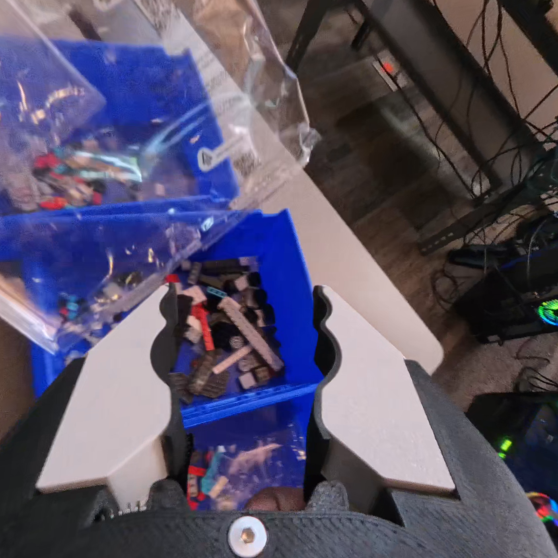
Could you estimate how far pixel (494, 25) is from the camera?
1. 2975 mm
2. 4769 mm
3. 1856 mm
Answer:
3. 1856 mm
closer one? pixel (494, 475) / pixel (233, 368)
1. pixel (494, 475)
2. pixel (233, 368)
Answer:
1. pixel (494, 475)
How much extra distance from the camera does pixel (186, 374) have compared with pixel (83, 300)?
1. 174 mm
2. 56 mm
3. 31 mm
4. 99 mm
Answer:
4. 99 mm
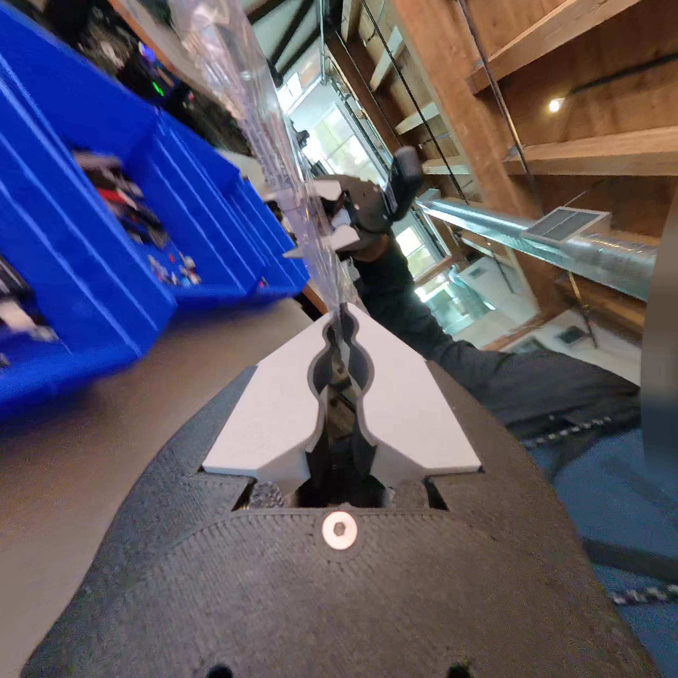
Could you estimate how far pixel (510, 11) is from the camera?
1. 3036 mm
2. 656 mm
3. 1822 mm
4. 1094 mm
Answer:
1. 3036 mm
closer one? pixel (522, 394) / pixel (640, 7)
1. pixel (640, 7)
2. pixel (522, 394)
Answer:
2. pixel (522, 394)
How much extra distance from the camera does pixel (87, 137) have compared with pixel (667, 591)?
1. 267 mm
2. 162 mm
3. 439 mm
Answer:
2. 162 mm
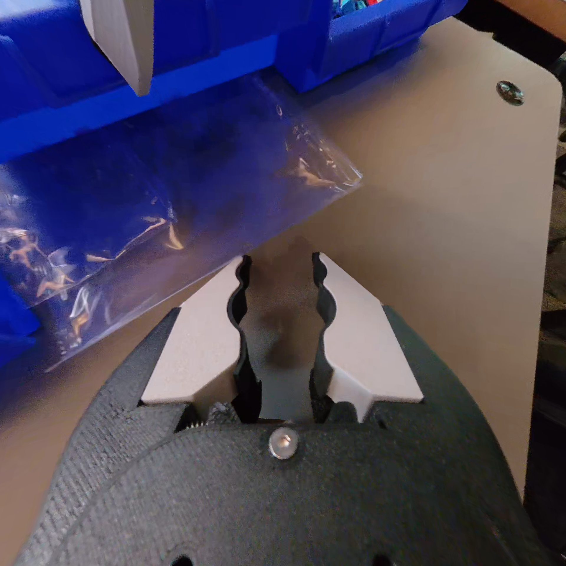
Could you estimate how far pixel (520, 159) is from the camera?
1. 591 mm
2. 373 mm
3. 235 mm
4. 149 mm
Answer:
3. 235 mm
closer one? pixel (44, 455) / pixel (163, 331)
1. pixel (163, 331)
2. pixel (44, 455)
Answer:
1. pixel (163, 331)
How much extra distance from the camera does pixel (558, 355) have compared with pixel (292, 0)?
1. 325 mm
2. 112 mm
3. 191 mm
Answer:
2. 112 mm
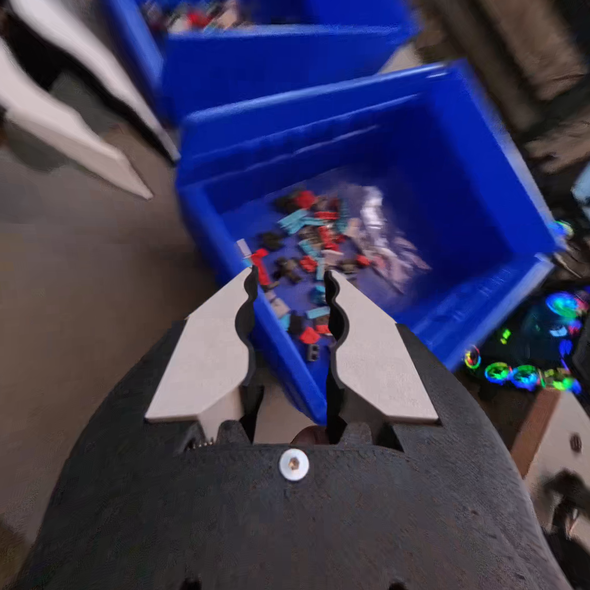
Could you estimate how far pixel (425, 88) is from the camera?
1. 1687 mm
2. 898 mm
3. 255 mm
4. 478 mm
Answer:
3. 255 mm
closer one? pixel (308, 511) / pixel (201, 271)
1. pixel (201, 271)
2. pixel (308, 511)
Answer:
2. pixel (308, 511)
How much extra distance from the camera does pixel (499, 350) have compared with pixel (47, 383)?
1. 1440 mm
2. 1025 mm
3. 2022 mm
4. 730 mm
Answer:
2. 1025 mm
